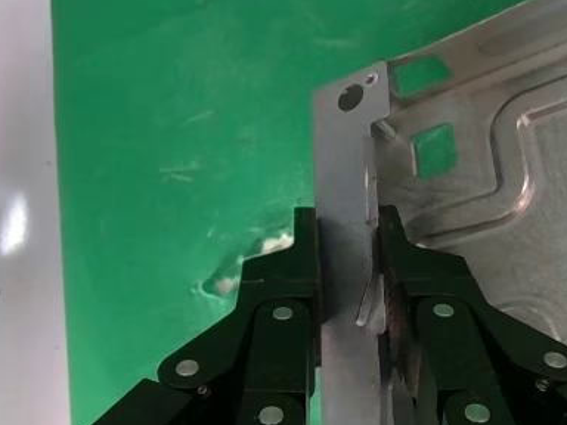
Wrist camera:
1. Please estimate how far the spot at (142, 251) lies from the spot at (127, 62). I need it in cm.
~8.6 cm
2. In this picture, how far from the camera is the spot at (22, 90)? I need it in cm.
~50.1 cm
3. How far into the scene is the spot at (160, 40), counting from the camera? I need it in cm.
~27.8 cm
